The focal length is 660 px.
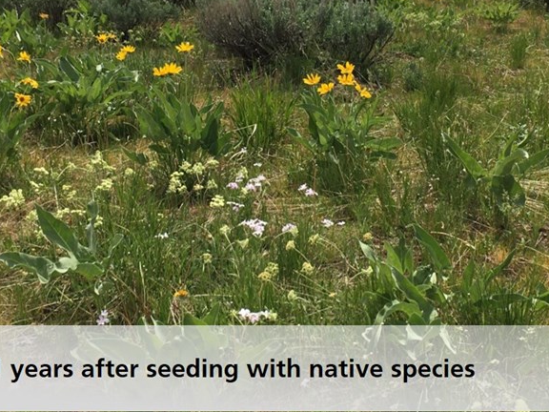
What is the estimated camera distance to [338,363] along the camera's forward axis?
1871mm

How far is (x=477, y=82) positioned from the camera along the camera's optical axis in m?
4.70

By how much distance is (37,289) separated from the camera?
222 centimetres

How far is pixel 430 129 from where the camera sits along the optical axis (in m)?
3.40

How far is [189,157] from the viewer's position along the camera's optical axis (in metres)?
3.01

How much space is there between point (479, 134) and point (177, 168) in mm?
1667

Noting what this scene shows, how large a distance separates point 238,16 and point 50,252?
10.6 feet

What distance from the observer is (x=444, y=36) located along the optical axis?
231 inches

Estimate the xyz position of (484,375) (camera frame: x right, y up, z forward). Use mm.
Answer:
(558, -448, 1784)

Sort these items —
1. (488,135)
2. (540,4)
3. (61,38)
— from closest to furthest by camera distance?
(488,135) < (61,38) < (540,4)

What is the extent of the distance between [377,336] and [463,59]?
4.05m

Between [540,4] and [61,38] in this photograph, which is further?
[540,4]

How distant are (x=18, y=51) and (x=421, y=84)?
121 inches

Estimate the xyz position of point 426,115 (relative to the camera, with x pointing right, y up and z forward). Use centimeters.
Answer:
(85, 50, 367)

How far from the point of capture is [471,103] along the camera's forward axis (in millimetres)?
4187

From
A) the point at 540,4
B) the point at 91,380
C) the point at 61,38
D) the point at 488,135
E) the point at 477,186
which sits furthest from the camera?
the point at 540,4

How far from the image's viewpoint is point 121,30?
6.14 meters

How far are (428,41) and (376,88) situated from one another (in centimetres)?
129

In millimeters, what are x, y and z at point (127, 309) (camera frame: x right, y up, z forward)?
(-470, -329, 2143)

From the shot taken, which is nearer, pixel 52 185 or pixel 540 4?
pixel 52 185

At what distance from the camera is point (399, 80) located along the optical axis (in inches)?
190

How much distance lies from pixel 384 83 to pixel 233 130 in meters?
1.89

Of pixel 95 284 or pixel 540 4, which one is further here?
pixel 540 4
